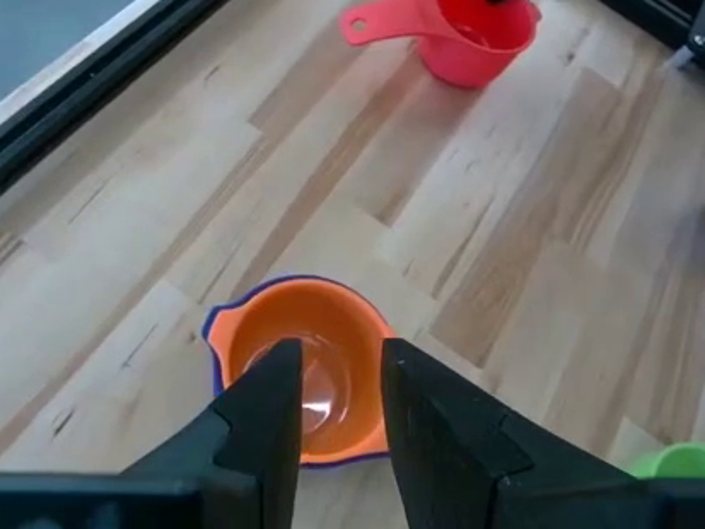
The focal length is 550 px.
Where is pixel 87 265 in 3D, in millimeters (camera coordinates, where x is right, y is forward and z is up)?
(-142, 283, 0)

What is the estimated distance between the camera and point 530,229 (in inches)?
15.22

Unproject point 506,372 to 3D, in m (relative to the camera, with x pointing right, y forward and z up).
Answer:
(0.090, 0.336, -0.064)

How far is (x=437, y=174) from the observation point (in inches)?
15.01

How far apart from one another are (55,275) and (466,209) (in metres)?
0.26

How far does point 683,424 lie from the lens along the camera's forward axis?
36.0cm

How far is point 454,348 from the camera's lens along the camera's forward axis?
0.33 metres

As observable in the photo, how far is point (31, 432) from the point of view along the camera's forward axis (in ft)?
0.80

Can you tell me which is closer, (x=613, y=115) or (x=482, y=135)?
(x=482, y=135)

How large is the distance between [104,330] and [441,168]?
9.43 inches

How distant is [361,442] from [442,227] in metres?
0.17

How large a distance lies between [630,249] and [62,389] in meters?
0.38

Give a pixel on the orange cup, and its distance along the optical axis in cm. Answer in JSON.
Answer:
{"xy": [340, 350], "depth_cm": 26.7}

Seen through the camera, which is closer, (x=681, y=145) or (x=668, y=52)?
(x=681, y=145)

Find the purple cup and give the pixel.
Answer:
(212, 325)

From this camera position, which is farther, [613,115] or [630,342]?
[613,115]

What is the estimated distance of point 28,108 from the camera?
29.1 centimetres

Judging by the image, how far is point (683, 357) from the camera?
1.252ft

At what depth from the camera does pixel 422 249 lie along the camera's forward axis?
35.3 centimetres
